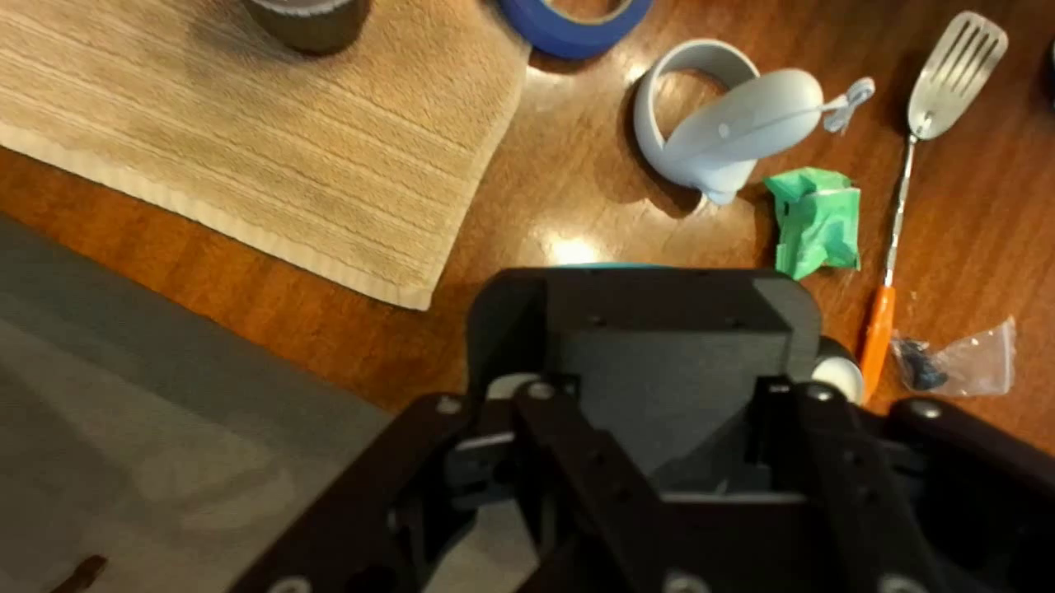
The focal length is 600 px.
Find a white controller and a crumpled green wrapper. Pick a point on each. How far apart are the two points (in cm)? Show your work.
White controller: pixel (746, 123), depth: about 32.8 cm
Crumpled green wrapper: pixel (816, 218), depth: about 40.0 cm
Gap in the image plane: about 8.3 cm
Depth gap = 40.0 - 32.8 = 7.2 cm
Straight-line distance = sqrt(gap in the image plane^2 + depth gap^2) = sqrt(8.3^2 + 7.2^2) = 11.0 cm
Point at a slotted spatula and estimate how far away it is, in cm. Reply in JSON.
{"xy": [880, 321], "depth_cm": 44.4}
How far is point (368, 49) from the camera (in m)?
0.366
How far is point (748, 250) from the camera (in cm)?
43.4
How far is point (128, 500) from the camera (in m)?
1.032
